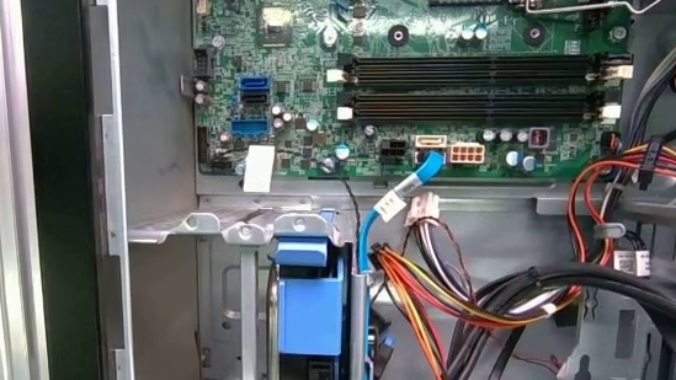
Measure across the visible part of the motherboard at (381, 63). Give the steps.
True size ≈ 23.6 cm
Edge pixels: (195, 63), (629, 63)
Size in pixels = 629 - 195 = 434 px
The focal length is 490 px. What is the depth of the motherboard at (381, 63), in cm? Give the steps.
Depth = focal length · true size / size in pixels = 490 · 23.6 / 434 = 26.6 cm
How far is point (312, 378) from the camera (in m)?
0.172
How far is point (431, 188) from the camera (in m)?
0.297
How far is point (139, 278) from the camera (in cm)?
22.7
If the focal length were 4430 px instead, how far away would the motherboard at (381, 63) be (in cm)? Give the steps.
Depth = focal length · true size / size in pixels = 4430 · 23.6 / 434 = 240.9 cm
